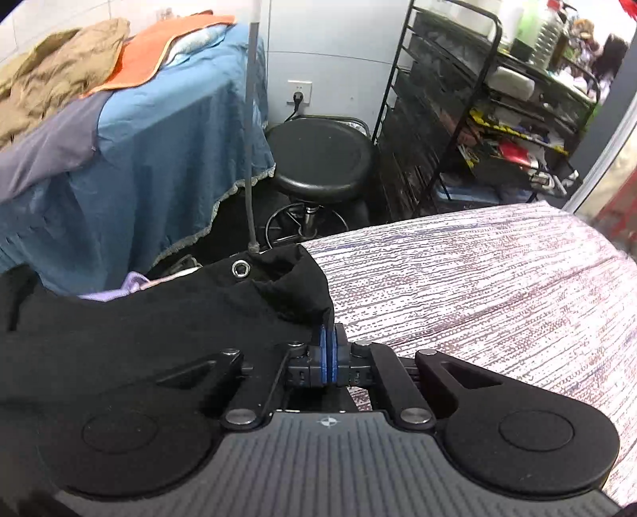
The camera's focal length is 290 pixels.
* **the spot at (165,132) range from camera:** 15.5 in.
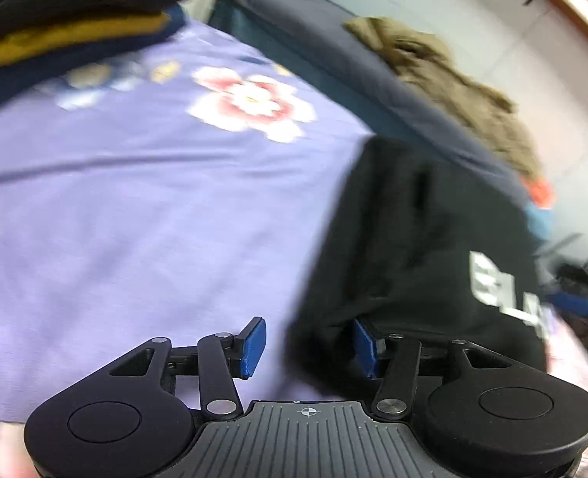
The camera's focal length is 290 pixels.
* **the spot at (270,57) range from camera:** 34.5 in.
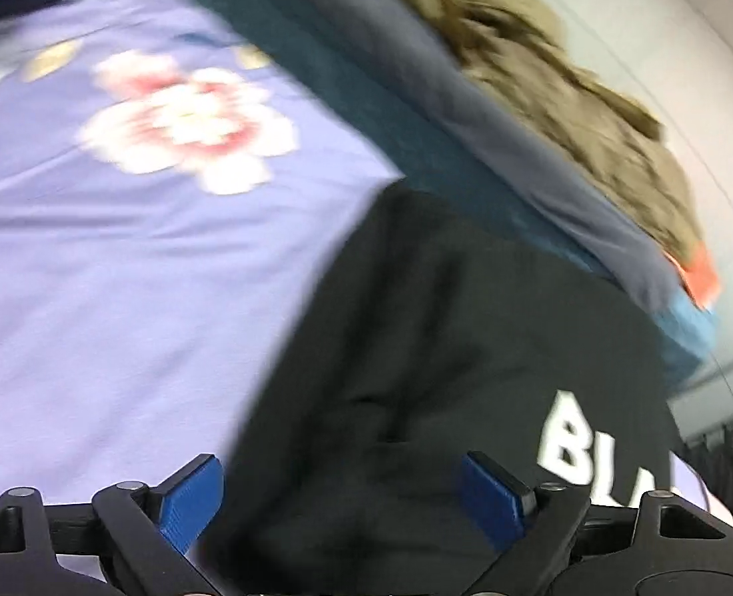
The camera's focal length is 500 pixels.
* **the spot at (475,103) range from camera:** 30.4 in.
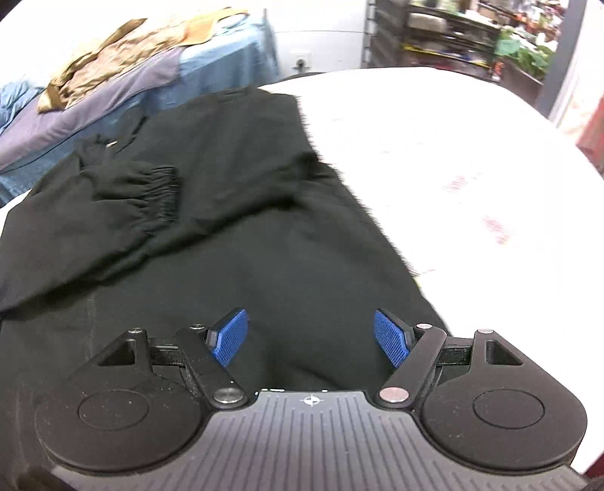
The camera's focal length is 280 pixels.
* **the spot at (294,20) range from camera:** 37.4 in.
